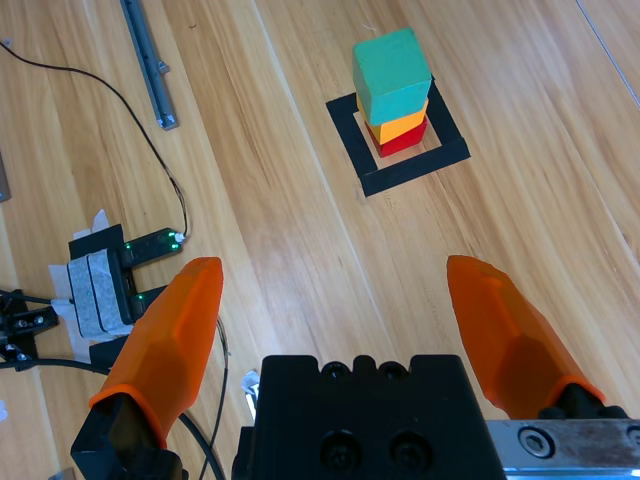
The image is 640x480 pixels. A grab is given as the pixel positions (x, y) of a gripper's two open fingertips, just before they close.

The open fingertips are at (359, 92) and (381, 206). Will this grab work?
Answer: No

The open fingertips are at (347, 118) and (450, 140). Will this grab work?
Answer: No

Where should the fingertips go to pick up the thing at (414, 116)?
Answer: [[334, 60], [449, 109]]

